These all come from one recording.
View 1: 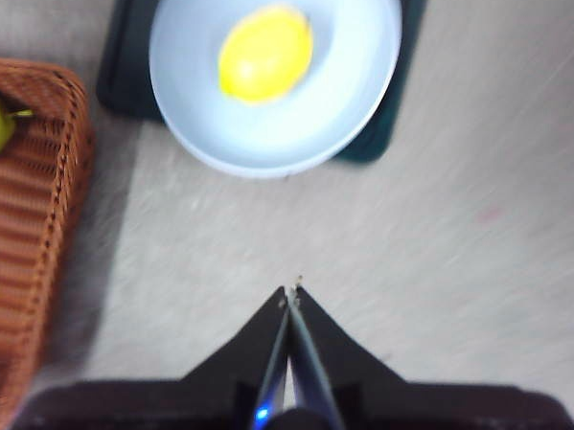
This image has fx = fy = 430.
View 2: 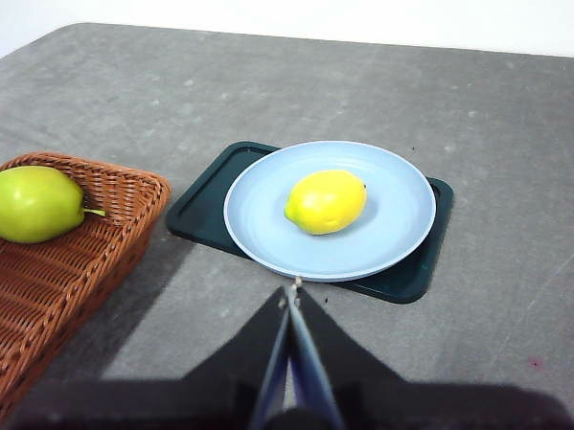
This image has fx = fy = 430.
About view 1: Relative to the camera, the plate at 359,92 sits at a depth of 335 millimeters.
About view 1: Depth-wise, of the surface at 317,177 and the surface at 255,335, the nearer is the surface at 255,335.
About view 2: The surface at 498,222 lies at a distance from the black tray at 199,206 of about 300 millimeters.
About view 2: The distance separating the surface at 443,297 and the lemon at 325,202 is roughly 125 millimeters.
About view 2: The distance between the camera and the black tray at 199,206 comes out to 460 millimeters.
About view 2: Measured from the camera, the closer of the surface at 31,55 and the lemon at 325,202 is the lemon at 325,202.
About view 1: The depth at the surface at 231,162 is 341 millimeters.
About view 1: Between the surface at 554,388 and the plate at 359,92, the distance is 261 millimeters.
